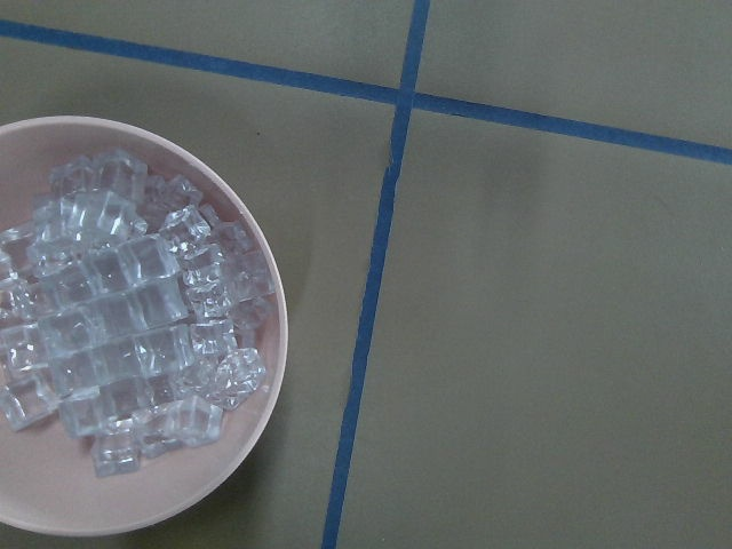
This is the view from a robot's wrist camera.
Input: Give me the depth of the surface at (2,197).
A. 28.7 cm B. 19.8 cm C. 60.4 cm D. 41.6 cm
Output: A
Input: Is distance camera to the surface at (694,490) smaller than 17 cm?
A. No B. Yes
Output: A
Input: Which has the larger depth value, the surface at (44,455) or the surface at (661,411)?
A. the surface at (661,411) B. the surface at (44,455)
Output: A
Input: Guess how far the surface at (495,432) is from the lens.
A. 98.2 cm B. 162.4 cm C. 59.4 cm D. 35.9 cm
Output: D
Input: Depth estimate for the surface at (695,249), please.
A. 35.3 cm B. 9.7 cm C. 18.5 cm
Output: A
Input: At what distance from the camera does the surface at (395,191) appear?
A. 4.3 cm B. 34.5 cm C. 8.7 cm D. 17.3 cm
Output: B
